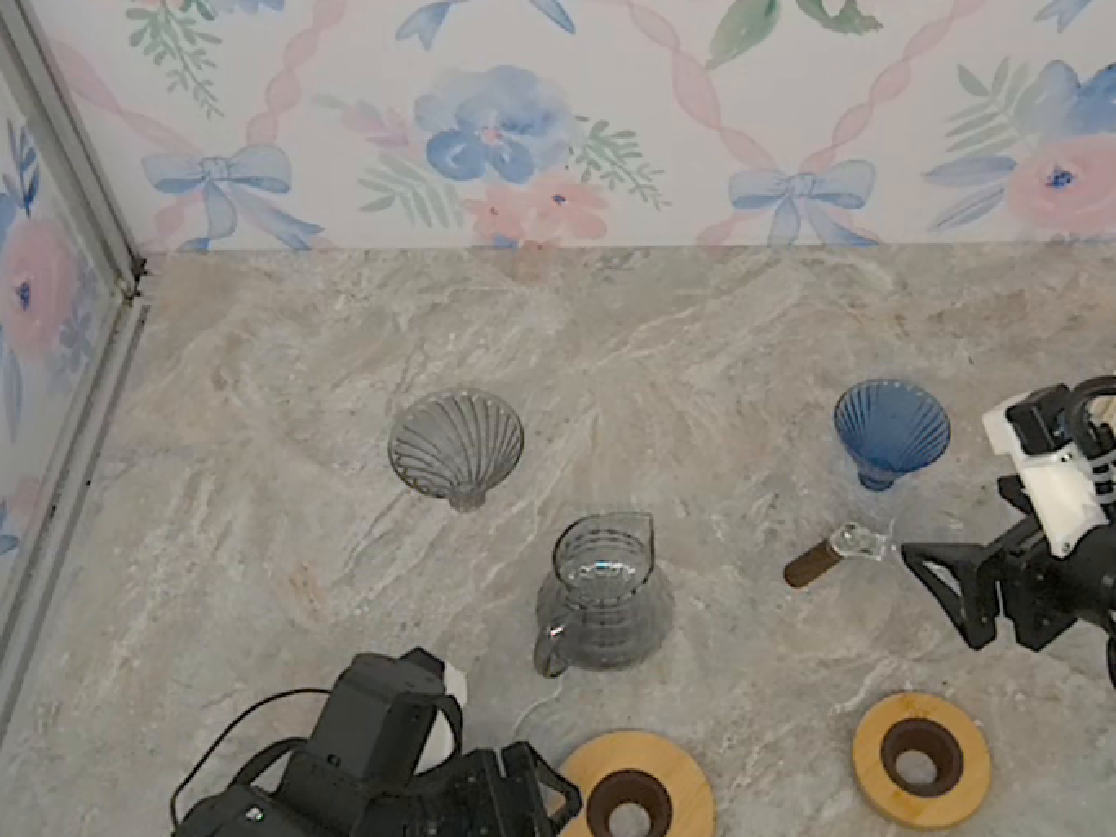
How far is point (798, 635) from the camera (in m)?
0.97
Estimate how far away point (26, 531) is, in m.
1.09
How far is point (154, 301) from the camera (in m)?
1.21
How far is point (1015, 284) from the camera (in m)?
1.22
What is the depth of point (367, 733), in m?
0.66
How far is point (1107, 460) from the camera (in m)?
0.67
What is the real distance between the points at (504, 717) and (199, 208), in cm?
61.6
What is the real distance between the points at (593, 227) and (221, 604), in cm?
51.3
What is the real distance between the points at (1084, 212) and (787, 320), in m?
0.32
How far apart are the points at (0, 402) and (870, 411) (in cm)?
75.0
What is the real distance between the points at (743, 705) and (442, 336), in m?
0.46
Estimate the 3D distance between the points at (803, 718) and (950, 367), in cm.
39.3
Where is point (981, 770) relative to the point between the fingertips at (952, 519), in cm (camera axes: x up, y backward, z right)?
-19.0, -8.1, 4.2
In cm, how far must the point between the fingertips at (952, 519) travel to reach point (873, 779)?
21.3
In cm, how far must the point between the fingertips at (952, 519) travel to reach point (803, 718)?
22.3
